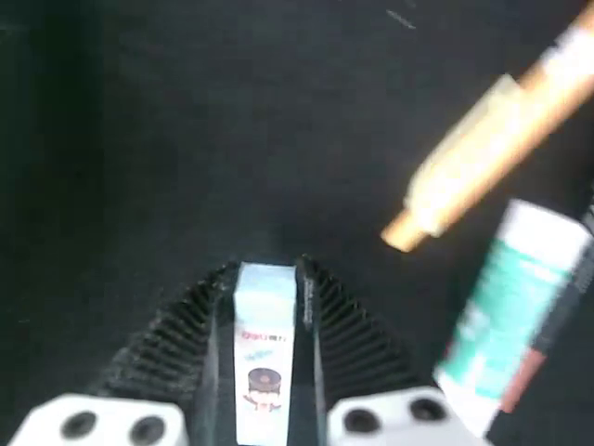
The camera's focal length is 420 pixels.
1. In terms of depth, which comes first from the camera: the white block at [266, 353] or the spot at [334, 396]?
The spot at [334, 396]
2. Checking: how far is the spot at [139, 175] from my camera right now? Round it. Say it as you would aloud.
Five inches
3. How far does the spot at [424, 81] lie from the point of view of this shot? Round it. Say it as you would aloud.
Five inches
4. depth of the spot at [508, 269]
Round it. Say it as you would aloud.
Five inches
